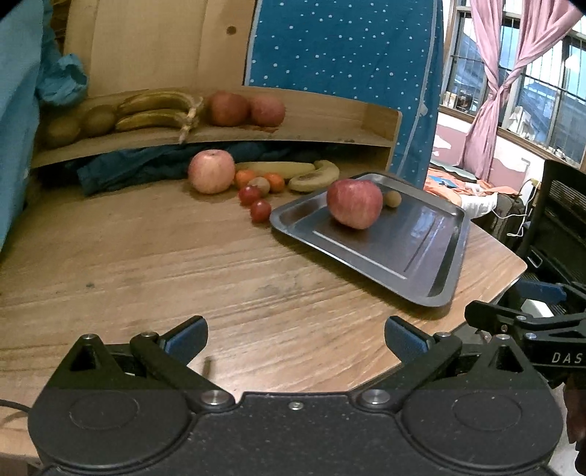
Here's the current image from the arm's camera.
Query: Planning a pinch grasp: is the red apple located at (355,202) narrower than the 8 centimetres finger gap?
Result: yes
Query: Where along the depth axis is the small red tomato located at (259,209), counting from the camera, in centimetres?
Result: Somewhere near 29 centimetres.
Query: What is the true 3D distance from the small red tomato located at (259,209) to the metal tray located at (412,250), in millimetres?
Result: approx 180 millimetres
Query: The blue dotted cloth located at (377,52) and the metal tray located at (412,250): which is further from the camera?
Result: The blue dotted cloth is further.
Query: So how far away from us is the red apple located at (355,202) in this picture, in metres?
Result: 0.29 metres.
